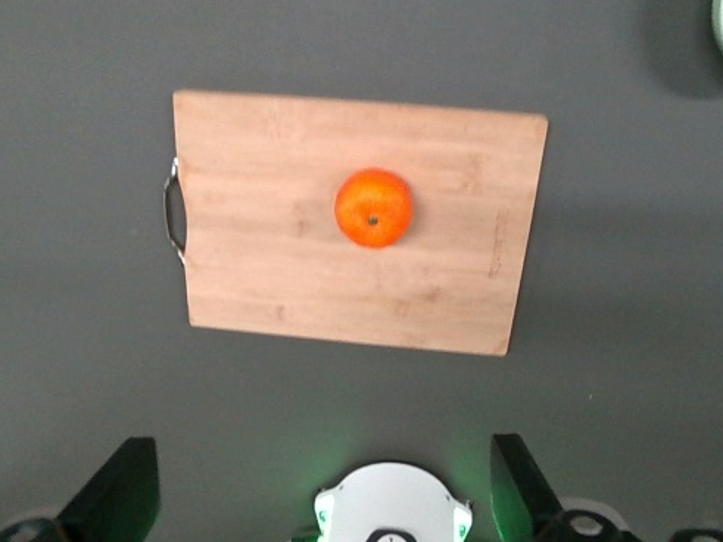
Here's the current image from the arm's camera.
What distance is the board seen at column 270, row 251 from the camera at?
About 0.558 m
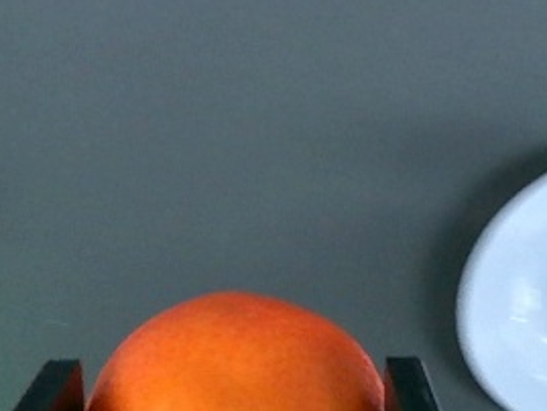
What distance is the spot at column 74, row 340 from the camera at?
About 0.569 m
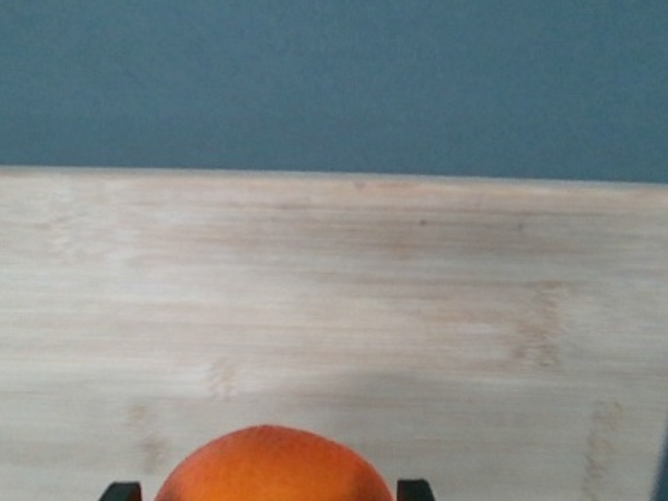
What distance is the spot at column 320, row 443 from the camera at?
About 0.162 m
